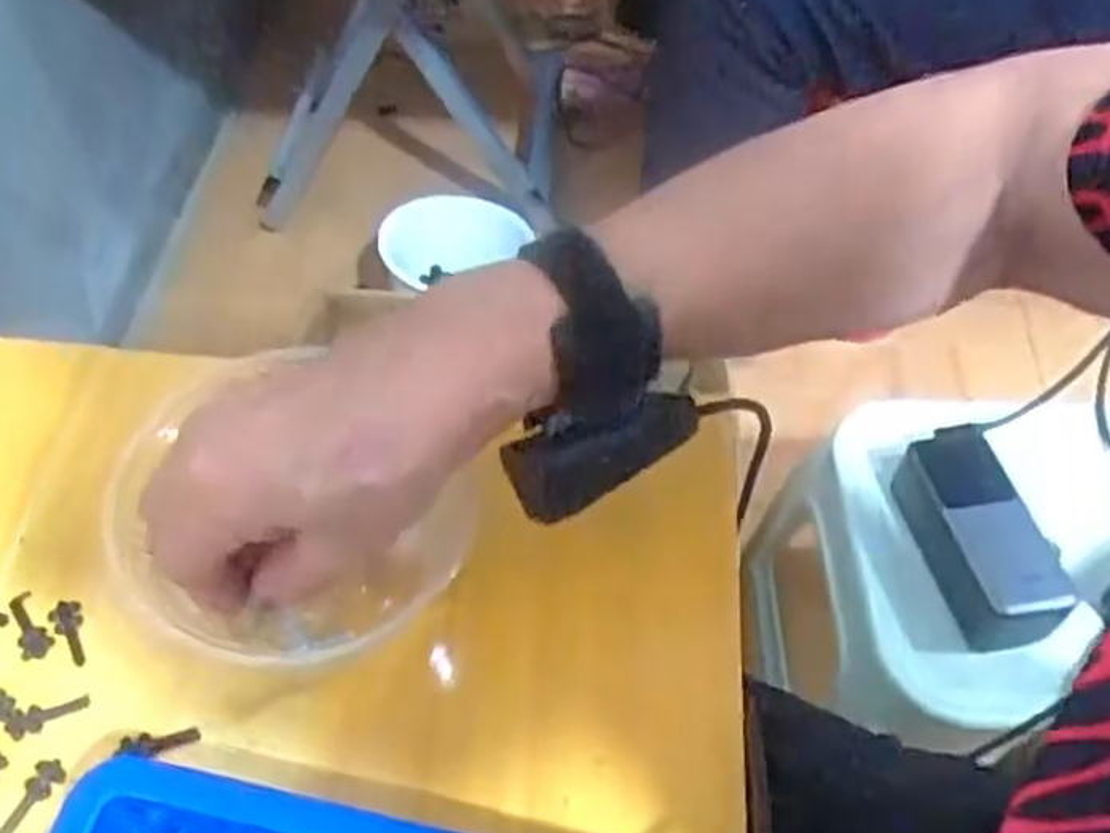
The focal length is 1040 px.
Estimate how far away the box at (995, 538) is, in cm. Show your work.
Opposite edges: (933, 433), (1040, 641)
Real size ≈ 14.8 cm
Size in pixels = √((1040 - 933)² + (641 - 433)²) = 234 px
Distance from the camera = focal length · real size / size in pixels = 1040 · 14.8 / 234 = 65.8 cm
